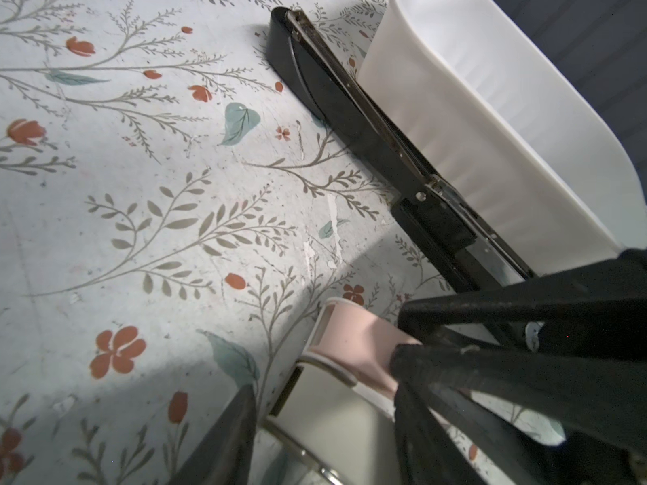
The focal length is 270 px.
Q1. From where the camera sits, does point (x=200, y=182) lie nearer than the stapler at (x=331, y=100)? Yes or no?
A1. yes

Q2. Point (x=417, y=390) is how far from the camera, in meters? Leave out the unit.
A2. 0.10

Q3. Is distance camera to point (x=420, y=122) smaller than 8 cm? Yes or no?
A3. no

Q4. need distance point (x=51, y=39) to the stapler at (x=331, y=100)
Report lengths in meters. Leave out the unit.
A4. 0.14

